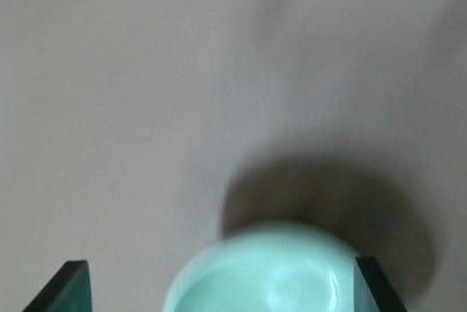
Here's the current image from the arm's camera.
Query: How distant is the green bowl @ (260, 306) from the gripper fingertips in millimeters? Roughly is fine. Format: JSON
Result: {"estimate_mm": 123}
